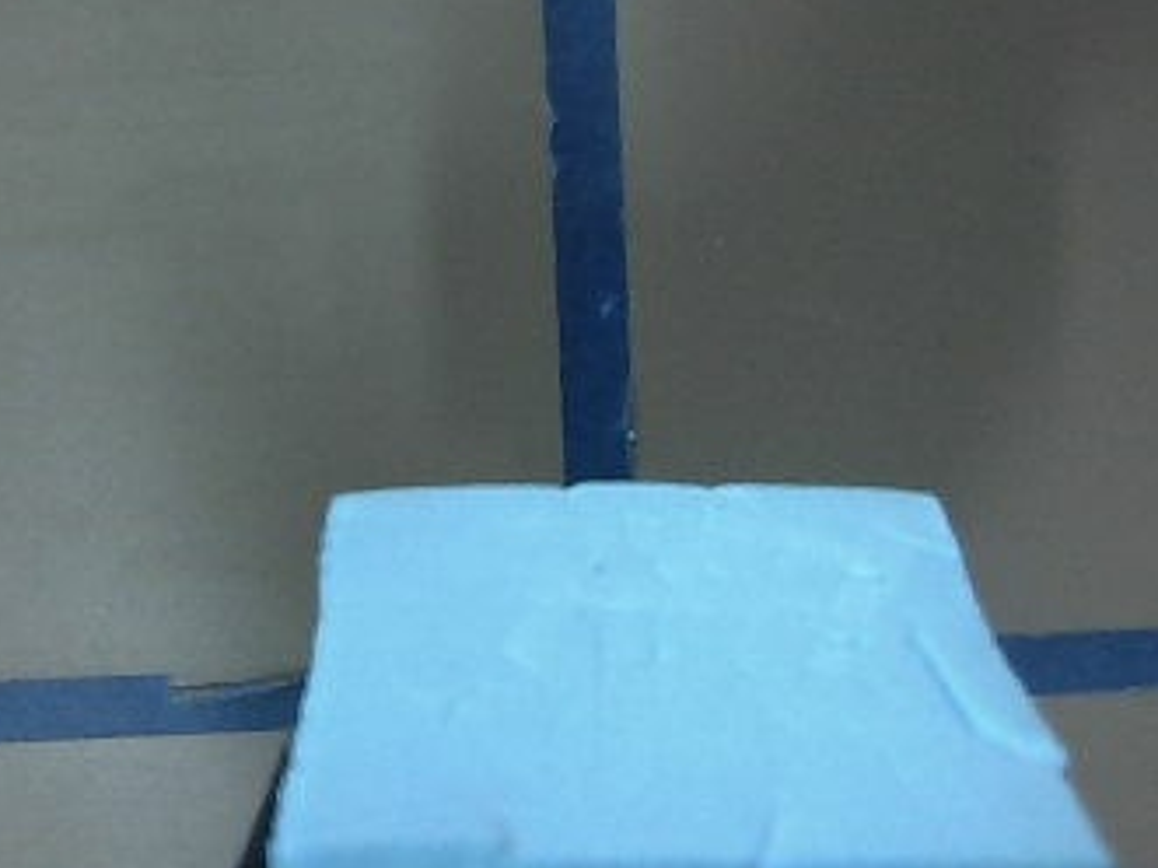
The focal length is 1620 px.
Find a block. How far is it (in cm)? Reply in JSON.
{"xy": [662, 764], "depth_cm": 12.3}
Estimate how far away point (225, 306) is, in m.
0.23
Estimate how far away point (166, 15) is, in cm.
22.0
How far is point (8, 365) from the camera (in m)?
0.23
